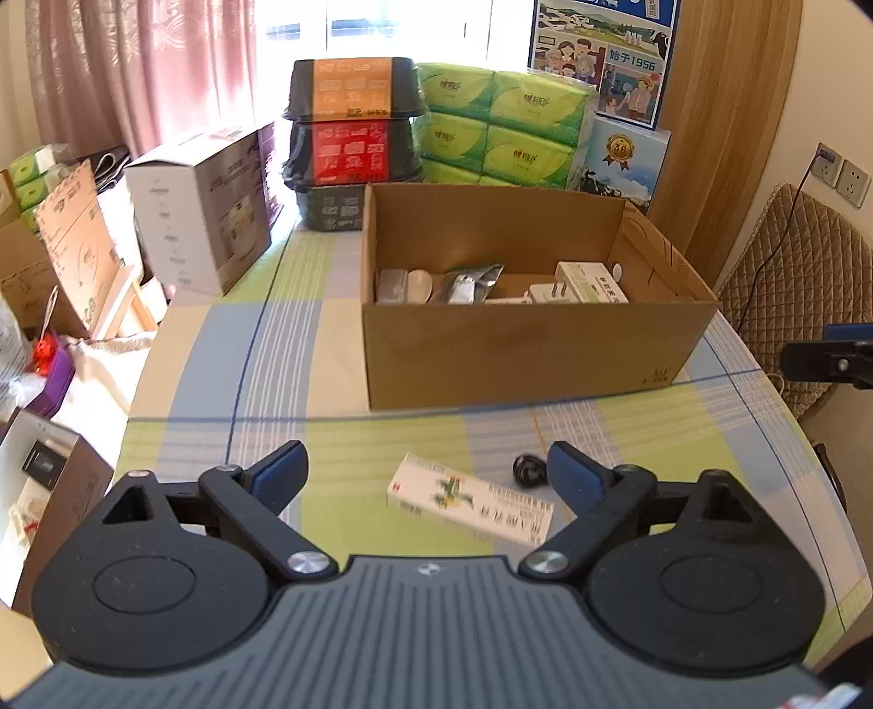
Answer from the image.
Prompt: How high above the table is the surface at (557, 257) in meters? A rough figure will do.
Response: about 0.03 meters

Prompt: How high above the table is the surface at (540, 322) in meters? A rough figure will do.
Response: about 0.11 meters

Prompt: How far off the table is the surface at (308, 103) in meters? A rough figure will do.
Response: about 0.20 meters

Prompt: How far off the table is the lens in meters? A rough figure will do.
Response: about 0.31 meters

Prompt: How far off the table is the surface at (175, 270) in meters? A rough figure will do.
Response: about 0.03 meters

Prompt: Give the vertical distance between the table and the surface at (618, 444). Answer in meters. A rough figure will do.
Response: about 0.00 meters

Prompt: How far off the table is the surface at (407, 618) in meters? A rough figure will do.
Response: about 0.25 meters

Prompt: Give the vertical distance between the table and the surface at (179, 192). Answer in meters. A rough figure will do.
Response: about 0.15 meters

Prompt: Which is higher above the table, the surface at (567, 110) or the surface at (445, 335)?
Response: the surface at (567, 110)

